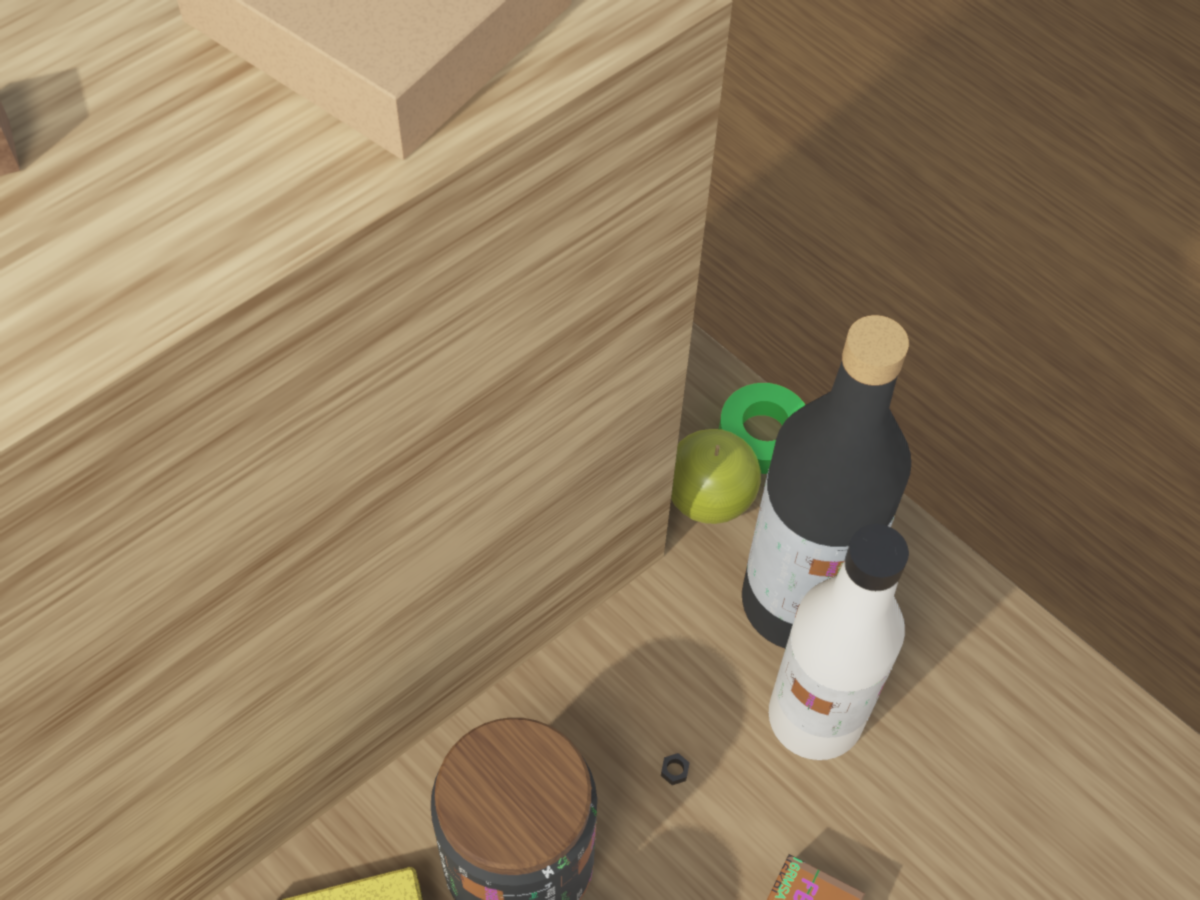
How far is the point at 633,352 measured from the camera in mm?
808

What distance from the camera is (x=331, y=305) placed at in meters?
0.599

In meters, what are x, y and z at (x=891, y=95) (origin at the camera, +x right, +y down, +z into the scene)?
(0.427, -0.519, 2.375)

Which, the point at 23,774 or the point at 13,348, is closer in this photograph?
the point at 13,348

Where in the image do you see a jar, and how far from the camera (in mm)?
[515, 814], 846 mm

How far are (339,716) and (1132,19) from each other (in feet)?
6.582

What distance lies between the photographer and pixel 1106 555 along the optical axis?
2.007 meters

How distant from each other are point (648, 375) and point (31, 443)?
1.223 ft

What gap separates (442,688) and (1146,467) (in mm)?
1367

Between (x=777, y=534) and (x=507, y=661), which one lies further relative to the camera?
(x=507, y=661)

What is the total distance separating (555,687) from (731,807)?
0.435 ft

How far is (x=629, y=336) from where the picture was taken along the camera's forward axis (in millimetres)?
792

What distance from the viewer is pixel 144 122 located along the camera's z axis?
60.1 cm

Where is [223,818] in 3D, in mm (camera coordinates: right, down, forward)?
(-204, 200, 878)

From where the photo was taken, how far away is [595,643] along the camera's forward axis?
3.403 feet

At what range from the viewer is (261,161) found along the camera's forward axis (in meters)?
0.593

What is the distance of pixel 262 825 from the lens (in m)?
0.924

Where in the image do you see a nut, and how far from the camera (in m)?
(676, 760), 0.994 m

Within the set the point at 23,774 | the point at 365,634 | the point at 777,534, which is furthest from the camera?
the point at 777,534
